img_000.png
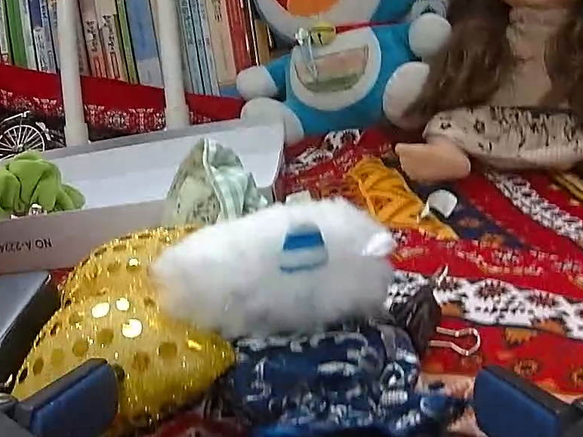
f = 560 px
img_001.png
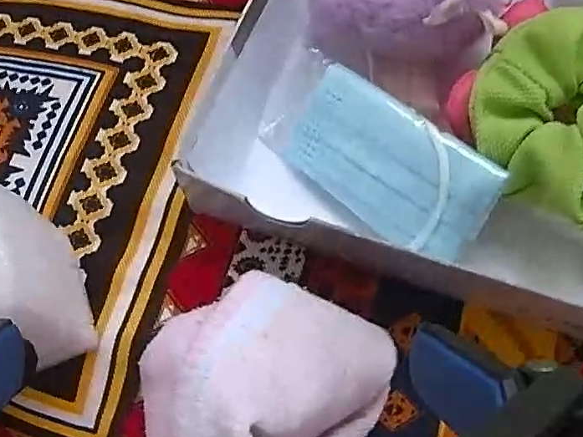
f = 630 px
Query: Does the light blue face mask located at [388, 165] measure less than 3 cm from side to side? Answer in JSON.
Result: {"answer": false}
